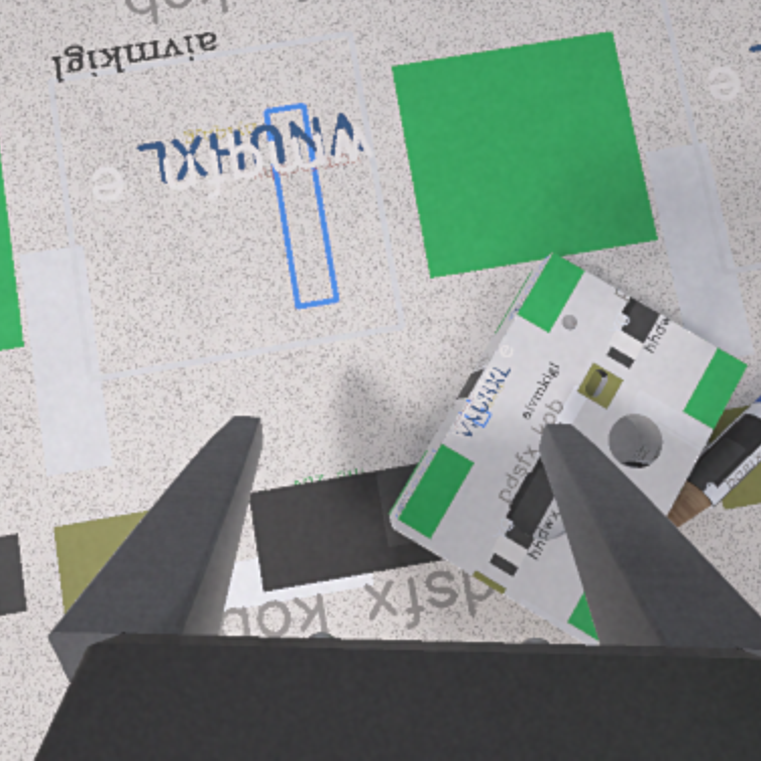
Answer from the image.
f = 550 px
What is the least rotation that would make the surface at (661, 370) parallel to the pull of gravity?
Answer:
90 degrees.
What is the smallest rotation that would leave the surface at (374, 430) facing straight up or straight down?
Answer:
0 degrees.
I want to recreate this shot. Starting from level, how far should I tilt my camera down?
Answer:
86 degrees.
